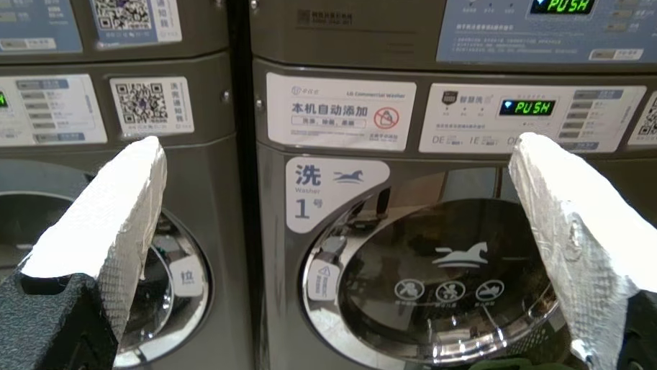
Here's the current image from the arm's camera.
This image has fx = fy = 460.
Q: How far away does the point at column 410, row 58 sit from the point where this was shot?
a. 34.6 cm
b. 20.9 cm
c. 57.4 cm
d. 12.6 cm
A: c.
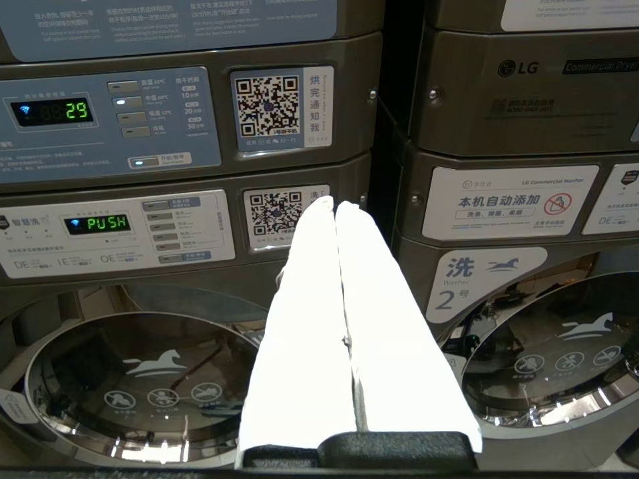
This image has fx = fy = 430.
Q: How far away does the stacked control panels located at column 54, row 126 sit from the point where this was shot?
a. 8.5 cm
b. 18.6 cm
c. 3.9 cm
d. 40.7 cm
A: d.
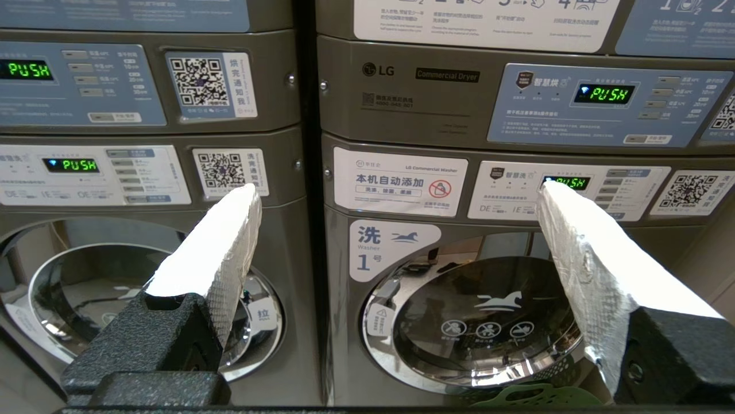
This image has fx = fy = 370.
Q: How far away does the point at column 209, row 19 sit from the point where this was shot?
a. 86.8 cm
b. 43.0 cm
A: b.
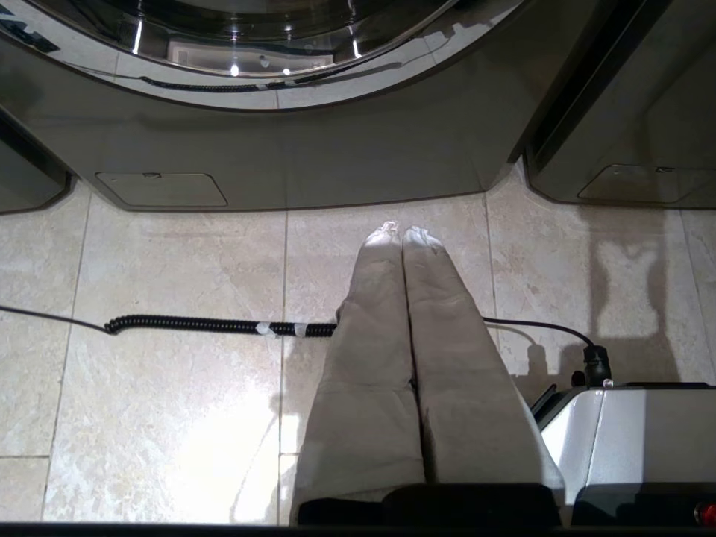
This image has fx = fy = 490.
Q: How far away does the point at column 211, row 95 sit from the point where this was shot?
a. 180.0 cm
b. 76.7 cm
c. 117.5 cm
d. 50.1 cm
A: d.
